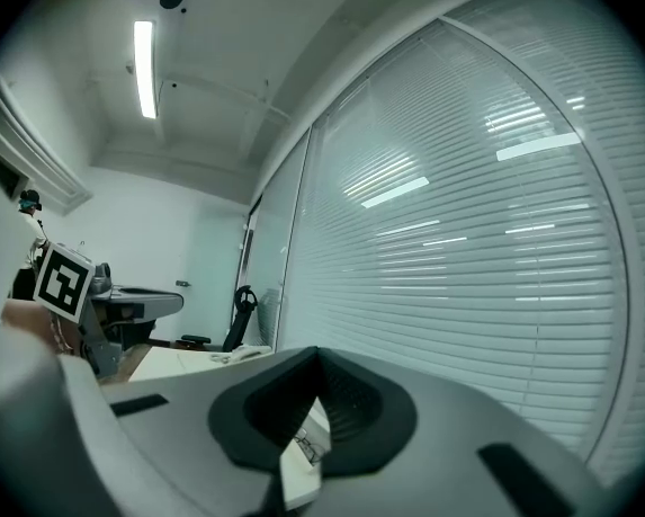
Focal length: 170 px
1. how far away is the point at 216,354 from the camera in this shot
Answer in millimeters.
706 millimeters
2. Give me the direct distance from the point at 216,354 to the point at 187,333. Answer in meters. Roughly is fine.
2.16 meters
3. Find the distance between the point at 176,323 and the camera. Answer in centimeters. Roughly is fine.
201 centimeters
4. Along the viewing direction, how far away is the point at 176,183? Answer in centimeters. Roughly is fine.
225 centimeters
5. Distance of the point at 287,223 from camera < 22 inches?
no
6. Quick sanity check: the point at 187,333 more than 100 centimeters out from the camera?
yes
